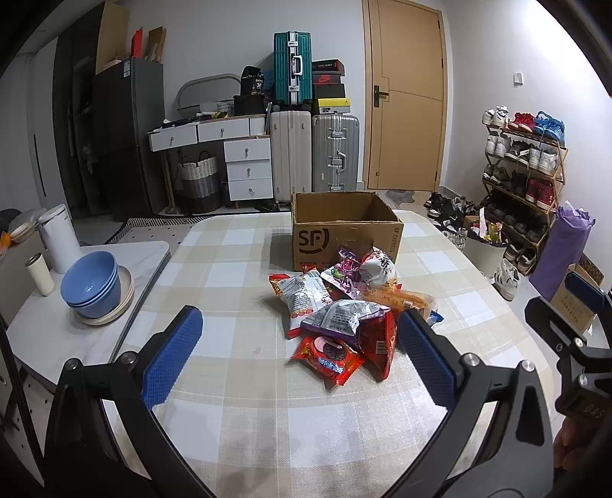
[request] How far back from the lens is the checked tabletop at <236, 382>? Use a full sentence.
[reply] The distance between the lens and the checked tabletop at <236, 382> is 263 millimetres.
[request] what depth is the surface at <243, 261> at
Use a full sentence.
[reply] The z-distance from the camera to the surface at <243, 261> is 508 millimetres.
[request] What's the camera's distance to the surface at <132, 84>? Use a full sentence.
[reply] The surface at <132, 84> lies at roughly 1235 millimetres from the camera.
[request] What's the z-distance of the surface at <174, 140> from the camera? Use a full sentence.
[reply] The photo places the surface at <174, 140> at a depth of 1542 millimetres.
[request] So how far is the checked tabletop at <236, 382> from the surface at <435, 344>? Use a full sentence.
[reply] As the crow flies, the checked tabletop at <236, 382> to the surface at <435, 344> is 273 millimetres.
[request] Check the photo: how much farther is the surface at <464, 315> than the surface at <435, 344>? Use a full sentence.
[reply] Along the depth axis, the surface at <464, 315> lies beyond the surface at <435, 344> by 261 millimetres.
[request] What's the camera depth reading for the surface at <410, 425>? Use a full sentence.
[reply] The photo places the surface at <410, 425> at a depth of 196 millimetres.
